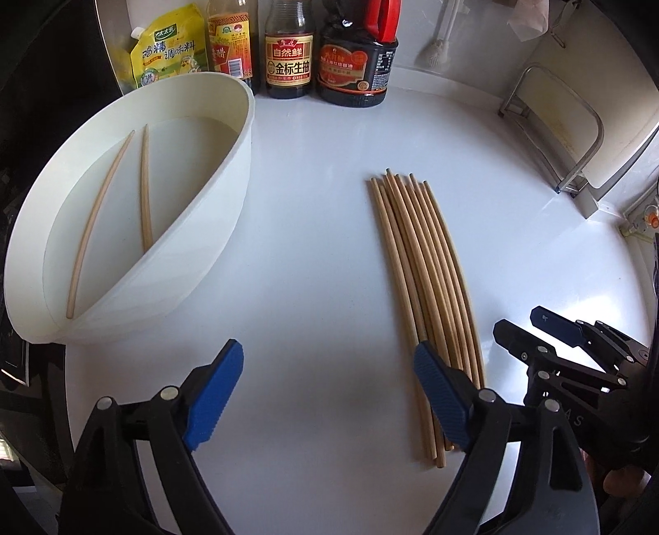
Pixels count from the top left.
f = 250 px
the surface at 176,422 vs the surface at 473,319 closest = The surface at 176,422
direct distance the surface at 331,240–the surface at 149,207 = 6 inches
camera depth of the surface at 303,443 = 5 inches
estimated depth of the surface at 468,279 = 8 inches
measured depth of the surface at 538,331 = 7 inches
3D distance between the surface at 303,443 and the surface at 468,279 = 7 inches
